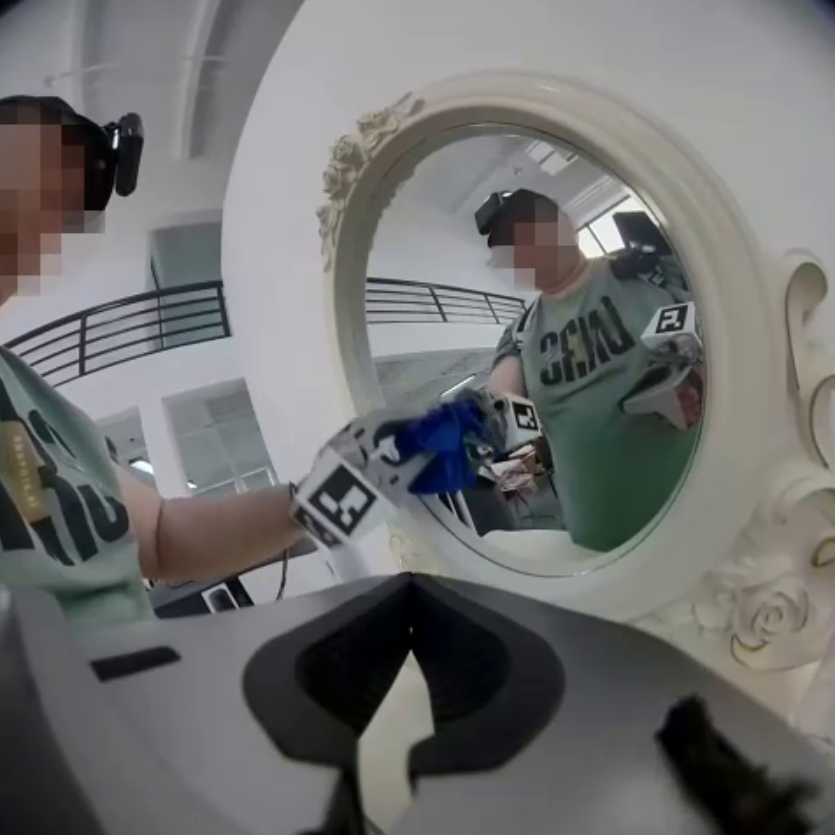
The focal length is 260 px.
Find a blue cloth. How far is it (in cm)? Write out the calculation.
Pixel: (448, 428)
Edges: (433, 408), (458, 491)
Span in pixels = sqrt((458 - 433)^2 + (491 - 408)^2) = 87 px
Physical span: about 11.0 cm
Depth = focal length * physical span / span in pixels = 260 * 11.0 / 87 = 32.9 cm
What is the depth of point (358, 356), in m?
0.45
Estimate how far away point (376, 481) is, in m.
0.27
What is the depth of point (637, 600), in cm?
16.4
